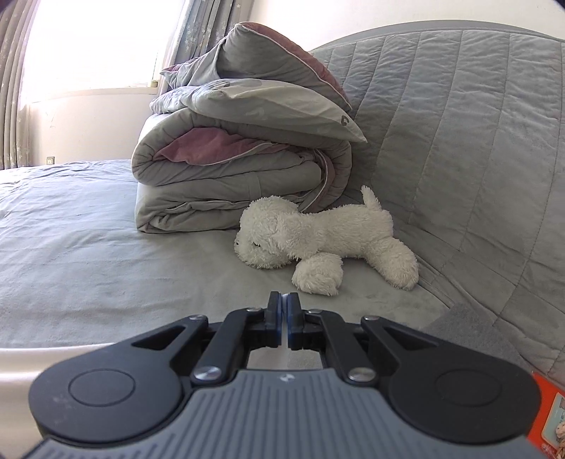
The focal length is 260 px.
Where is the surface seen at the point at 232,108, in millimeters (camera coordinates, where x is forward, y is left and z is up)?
(389, 86, 205)

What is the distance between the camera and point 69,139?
1.59 m

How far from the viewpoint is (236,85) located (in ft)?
1.27

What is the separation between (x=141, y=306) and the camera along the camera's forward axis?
293mm

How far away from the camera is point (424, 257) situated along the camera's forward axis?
45.0cm

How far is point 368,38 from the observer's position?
27.10 inches

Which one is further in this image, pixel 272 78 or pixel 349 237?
pixel 272 78

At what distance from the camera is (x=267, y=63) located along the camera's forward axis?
0.49 meters

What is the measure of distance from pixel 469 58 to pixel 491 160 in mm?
279

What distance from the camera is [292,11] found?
1195mm

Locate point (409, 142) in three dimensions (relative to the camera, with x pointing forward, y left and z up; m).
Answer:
(0.536, -0.290, 0.213)

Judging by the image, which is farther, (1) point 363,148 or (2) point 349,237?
(1) point 363,148

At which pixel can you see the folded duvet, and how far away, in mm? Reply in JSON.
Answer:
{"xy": [230, 170], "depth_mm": 529}

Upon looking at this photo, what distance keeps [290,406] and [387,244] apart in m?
0.43

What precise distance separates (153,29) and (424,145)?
255.1 cm

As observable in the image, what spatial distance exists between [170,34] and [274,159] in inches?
82.68

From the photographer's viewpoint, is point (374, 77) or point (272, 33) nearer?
point (272, 33)

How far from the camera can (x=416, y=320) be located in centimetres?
33.7
